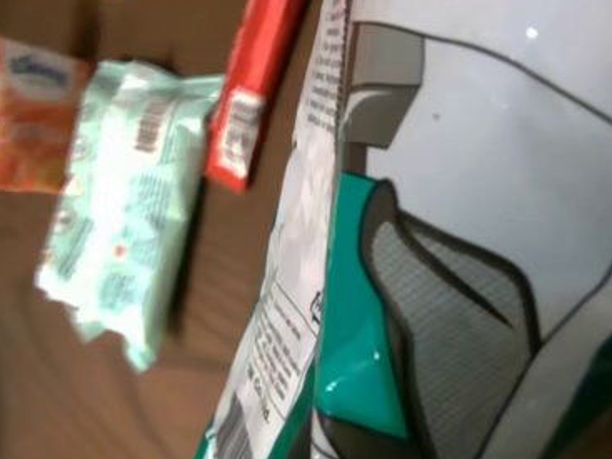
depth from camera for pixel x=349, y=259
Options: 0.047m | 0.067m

0.067m

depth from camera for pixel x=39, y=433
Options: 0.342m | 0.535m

0.342m

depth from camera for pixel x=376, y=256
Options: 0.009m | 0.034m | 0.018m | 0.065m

0.065m

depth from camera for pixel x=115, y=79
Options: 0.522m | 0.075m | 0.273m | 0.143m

0.273m

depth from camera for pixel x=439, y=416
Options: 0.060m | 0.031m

0.060m

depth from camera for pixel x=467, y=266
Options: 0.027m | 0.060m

0.060m

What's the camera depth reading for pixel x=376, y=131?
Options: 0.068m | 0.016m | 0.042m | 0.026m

0.068m

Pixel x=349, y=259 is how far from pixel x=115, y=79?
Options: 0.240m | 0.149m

0.240m

